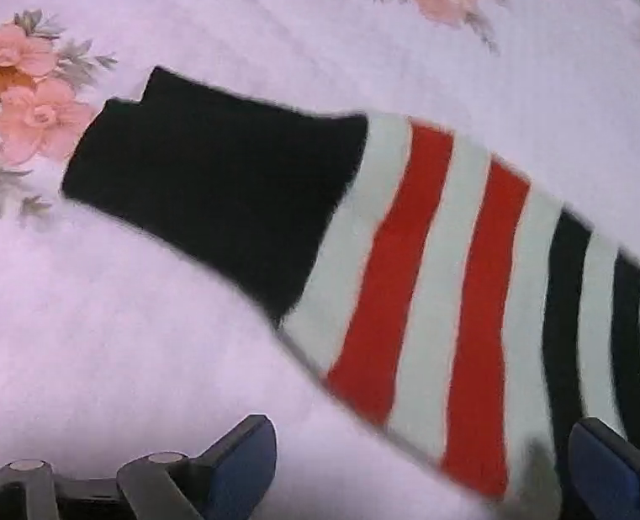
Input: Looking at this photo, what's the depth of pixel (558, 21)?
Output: 35cm
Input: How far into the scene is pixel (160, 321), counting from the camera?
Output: 15cm
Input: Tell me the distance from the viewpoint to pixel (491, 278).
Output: 19cm
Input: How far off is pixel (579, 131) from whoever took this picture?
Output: 28cm
